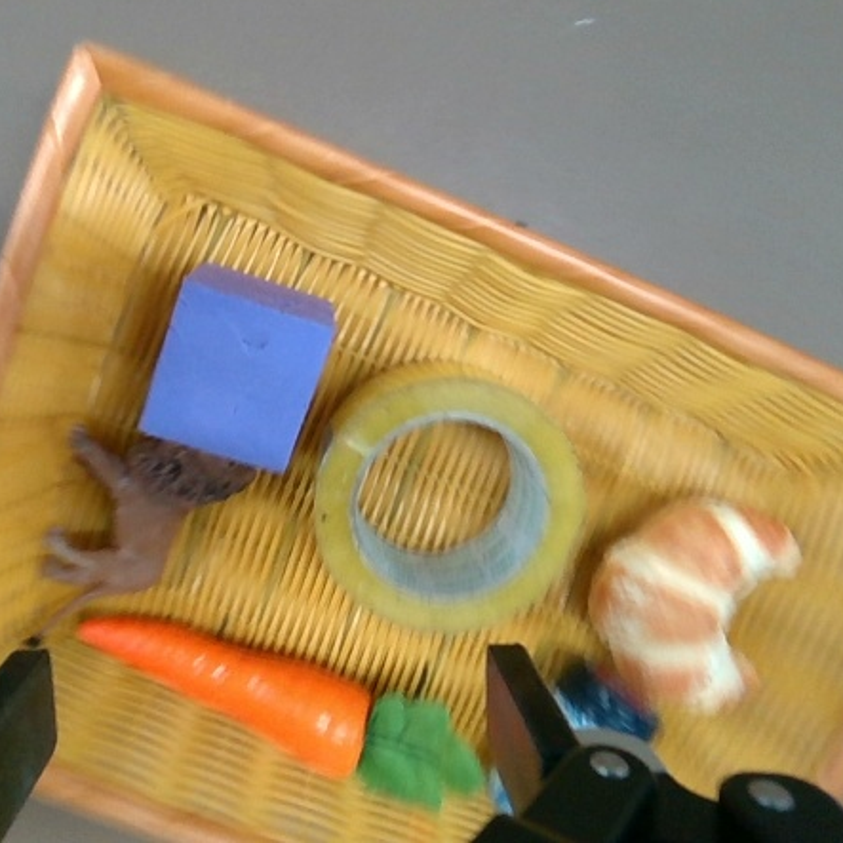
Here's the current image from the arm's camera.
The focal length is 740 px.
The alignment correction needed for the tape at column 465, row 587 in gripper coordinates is 7.4 cm right and 4.3 cm down.
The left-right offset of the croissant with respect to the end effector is 16.1 cm right.
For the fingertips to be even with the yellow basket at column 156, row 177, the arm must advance 15.4 cm.
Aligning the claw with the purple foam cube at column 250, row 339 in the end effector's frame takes 1.4 cm left and 6.5 cm up.
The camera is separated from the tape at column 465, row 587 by 31.6 cm.
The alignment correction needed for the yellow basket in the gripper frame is 5.5 cm left and 13.0 cm up.
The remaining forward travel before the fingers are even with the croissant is 14.4 cm.
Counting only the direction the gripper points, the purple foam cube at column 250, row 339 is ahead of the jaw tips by 12.0 cm.
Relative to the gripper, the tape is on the right.
